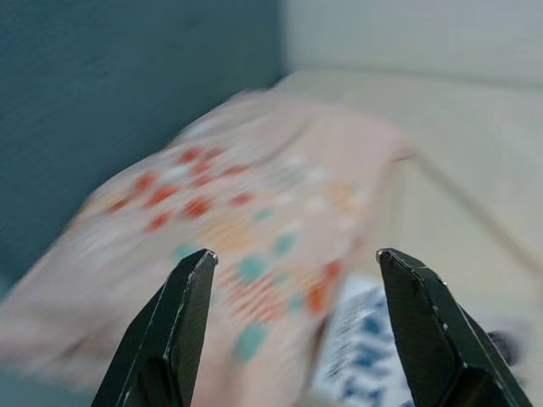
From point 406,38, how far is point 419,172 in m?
0.43

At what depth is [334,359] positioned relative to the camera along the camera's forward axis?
413mm

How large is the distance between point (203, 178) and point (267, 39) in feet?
1.85

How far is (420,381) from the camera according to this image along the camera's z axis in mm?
82

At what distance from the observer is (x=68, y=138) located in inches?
16.84

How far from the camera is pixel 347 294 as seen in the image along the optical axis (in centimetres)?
42.1

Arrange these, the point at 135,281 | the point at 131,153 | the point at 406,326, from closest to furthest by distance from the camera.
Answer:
the point at 406,326 → the point at 135,281 → the point at 131,153

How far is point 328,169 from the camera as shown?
1.641 feet

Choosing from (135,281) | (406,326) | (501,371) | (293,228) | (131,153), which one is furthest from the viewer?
(131,153)

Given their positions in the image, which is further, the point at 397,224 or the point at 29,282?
the point at 397,224

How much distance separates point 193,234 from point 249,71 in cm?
55.3

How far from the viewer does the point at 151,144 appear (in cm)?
56.5

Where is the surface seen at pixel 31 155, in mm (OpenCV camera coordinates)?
(-276, -54, 392)

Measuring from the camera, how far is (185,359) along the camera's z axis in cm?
7.9

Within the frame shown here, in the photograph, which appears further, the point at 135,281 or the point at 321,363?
the point at 321,363

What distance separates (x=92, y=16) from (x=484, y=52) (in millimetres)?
856

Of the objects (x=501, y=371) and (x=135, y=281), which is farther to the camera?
(x=135, y=281)

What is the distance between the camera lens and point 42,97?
0.39 m

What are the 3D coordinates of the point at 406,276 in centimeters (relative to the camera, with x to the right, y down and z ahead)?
(3.6, 2.0, 9.3)

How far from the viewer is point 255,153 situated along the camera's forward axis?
1.624 feet

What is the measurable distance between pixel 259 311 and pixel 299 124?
0.33m

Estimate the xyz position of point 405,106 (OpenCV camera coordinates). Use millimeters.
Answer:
(310, -228, 814)

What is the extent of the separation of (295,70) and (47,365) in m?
0.88
